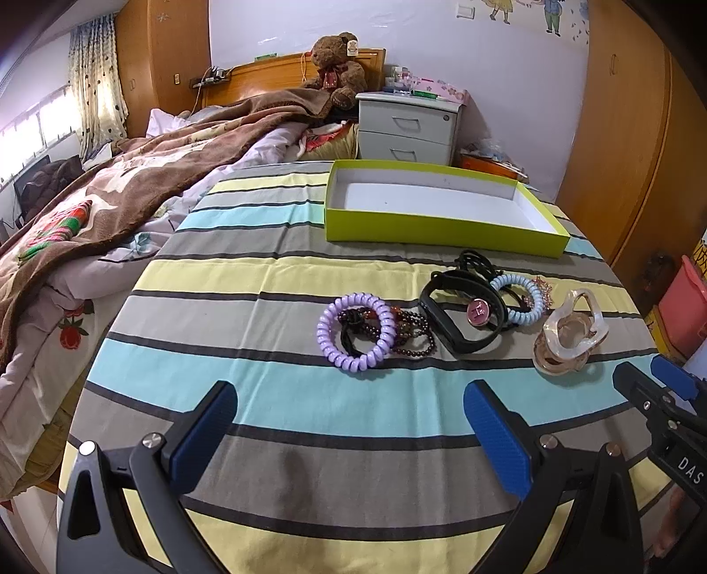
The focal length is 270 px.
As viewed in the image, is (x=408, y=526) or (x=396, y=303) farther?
(x=396, y=303)

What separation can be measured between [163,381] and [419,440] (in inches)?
6.66

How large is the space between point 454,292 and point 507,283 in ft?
0.174

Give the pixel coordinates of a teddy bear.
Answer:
(338, 66)

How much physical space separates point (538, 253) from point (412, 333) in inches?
7.93

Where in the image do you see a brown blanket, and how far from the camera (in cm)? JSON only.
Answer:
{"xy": [146, 176], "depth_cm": 53.7}

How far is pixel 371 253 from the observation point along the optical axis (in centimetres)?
24.1

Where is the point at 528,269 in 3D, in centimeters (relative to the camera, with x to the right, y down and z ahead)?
(18.4, -3.5, 23.5)

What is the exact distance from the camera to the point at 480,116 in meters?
1.032

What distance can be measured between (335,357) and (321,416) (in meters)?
0.037

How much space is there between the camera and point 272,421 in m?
0.140

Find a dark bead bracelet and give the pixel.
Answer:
(411, 335)

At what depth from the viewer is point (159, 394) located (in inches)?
5.65

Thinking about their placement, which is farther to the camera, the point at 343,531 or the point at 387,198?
the point at 387,198

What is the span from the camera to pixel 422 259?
237mm

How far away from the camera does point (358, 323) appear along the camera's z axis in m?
0.176

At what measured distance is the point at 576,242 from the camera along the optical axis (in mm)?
284

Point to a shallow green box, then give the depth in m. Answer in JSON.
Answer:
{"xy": [442, 229], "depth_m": 0.238}

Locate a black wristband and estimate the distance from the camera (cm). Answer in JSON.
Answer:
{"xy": [459, 313], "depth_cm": 19.7}

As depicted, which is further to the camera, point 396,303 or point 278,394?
point 396,303

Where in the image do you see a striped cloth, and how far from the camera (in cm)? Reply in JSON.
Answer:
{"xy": [274, 282], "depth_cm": 21.4}

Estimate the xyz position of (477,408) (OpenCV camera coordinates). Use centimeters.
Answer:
(5.3, 4.4, 9.9)

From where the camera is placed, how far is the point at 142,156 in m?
0.906
